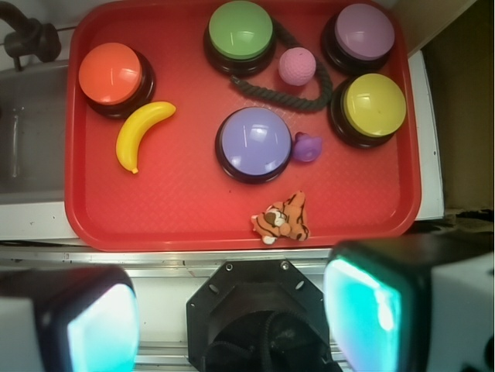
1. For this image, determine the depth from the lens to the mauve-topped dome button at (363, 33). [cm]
Roughly 27 centimeters from the viewpoint.
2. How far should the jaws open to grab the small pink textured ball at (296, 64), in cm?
Around 4 centimeters across.
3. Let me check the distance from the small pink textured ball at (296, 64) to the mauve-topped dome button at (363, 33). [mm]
Approximately 91 millimeters.
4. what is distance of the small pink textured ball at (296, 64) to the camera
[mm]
265 millimeters from the camera.
